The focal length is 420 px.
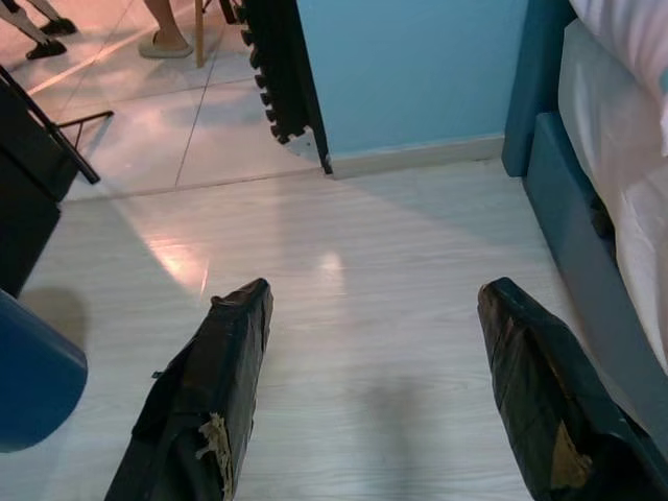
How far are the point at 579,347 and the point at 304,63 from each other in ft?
2.822

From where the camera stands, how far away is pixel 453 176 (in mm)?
1008

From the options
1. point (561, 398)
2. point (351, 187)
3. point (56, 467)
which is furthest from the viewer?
point (351, 187)

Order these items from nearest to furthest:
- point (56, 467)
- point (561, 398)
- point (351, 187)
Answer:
point (561, 398), point (56, 467), point (351, 187)

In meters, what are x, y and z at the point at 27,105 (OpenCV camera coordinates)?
(-0.805, -0.368, 1.121)

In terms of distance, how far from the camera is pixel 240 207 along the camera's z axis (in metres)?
1.068

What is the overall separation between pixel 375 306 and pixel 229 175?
562 millimetres

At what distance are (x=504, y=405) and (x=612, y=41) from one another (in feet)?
1.851

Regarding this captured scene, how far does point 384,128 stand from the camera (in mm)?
955

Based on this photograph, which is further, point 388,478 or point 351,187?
point 351,187

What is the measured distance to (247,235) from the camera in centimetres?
100.6

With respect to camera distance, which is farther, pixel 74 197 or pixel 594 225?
pixel 74 197

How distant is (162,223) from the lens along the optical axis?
3.534 ft

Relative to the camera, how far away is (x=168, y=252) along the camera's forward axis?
1.015 meters

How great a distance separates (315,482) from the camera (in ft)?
2.209

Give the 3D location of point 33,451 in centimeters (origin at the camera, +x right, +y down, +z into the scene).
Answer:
(-57.1, 39.2, 81.4)

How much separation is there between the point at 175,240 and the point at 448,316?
658 mm

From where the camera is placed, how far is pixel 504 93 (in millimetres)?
880

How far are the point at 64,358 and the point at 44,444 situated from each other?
0.163 meters

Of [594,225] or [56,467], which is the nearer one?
[594,225]

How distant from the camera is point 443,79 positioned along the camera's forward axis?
855mm

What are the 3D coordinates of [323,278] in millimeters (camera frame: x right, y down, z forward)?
(-22, 68, 903)

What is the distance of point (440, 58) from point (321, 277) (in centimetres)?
49.4
